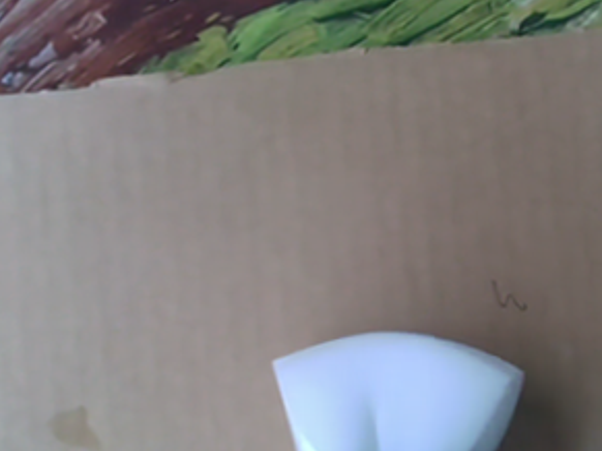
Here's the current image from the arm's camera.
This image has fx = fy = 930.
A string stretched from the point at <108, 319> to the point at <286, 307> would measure 5.5 cm.
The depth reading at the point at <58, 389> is 29.9 cm.
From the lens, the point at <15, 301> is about 30.3 cm away.
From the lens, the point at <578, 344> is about 27.8 cm away.
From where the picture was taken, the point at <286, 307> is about 29.1 cm away.
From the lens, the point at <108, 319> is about 29.8 cm away.
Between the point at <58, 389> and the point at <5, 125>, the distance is 8.5 cm.
